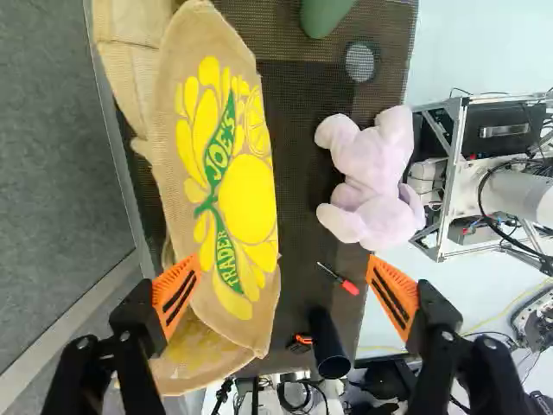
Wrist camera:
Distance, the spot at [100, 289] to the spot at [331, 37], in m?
Close to 0.660 metres.

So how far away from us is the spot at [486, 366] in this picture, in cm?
I'd estimate 8.9 centimetres.

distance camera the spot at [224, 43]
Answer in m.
Estimated at 0.216 metres.

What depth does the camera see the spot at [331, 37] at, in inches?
That's 16.0 inches.

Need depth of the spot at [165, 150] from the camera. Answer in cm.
It's 19.7 centimetres away.

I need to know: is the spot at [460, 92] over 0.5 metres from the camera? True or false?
true

